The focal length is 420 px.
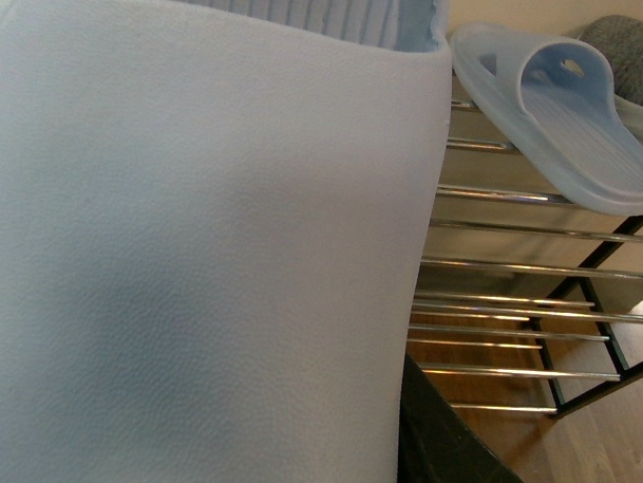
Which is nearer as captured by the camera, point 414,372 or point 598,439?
point 414,372

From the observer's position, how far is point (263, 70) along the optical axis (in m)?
0.063

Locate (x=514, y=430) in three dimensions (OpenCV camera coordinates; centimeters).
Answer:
(29.0, 28.4, 62.8)

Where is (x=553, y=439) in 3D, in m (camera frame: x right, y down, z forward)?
(0.348, 0.296, 0.626)

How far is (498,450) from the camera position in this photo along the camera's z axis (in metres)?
0.610

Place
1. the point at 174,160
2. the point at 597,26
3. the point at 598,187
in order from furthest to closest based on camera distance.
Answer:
the point at 597,26 → the point at 598,187 → the point at 174,160

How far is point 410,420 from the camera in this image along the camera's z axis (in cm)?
6.7

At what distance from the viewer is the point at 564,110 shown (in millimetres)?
353

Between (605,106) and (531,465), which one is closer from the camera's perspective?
(605,106)

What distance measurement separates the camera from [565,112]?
1.154 ft

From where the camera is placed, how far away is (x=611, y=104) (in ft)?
1.103

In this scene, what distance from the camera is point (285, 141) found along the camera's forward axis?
0.208ft

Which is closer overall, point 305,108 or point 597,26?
point 305,108

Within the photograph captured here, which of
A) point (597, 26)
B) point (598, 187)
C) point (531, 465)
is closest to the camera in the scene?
point (598, 187)

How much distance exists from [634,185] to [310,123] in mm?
317

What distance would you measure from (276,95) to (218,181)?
1.6cm

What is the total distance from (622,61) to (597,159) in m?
0.109

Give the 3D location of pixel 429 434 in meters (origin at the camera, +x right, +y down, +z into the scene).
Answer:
(0.017, 0.030, 0.065)

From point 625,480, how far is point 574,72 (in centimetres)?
59.0

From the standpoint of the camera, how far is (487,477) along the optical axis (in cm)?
5.7

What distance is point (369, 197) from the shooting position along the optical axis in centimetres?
6.7

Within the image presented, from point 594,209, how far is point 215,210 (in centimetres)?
30.6
